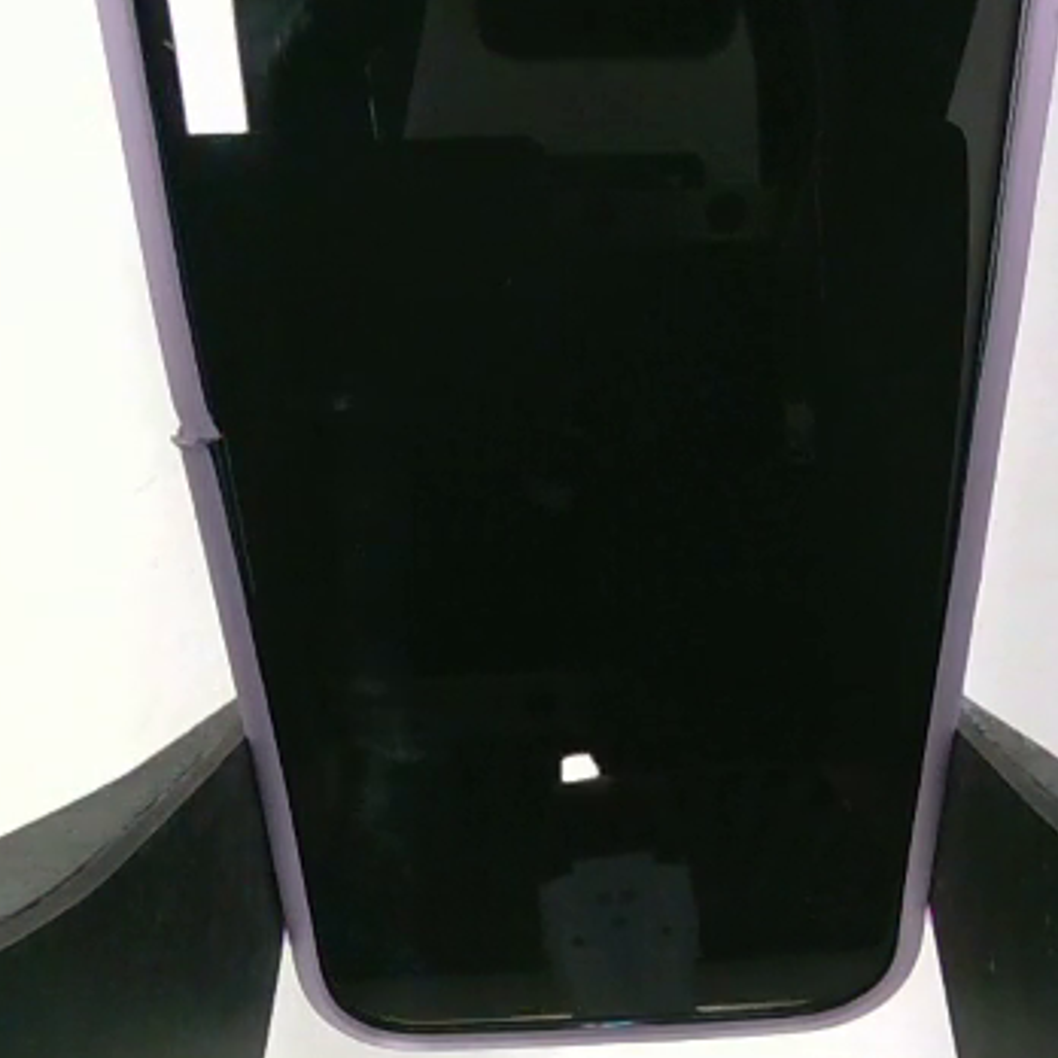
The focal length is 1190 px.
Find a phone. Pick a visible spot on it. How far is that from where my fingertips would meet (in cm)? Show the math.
Where the fingertips would meet: pixel (612, 712), depth ≈ 14.9 cm
Phone: pixel (585, 326), depth ≈ 10.0 cm
Forward = object depth - fingertip depth = 10.0 - 14.9 = -4.9 cm
Right of the fingertips ≈ -0.2 cm
Down from the fingertips ≈ -3.8 cm
Straight-line distance = √(forward² + right² + down²) = √((-4.9)² + (-0.2)² + (-3.8)²) = 6.2 cm
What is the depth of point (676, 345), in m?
0.102
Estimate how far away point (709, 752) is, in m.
0.122
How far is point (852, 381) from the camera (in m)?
0.104
